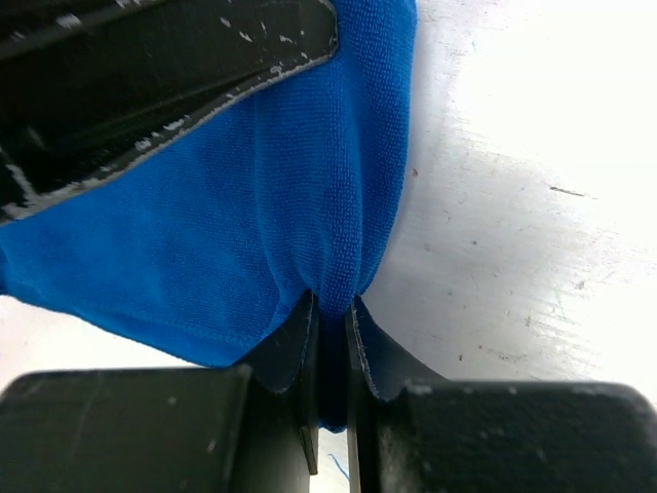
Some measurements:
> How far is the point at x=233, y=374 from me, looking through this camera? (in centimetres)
3.4 centimetres
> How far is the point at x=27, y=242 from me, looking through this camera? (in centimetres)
20.4 centimetres
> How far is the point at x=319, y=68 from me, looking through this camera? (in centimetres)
12.2 centimetres
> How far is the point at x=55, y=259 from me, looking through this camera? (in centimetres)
20.4 centimetres
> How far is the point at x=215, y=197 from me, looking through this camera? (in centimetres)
16.6 centimetres
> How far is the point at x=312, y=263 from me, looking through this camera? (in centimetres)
13.9 centimetres
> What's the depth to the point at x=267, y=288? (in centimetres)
16.1 centimetres
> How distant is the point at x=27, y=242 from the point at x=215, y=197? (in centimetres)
11.5 centimetres
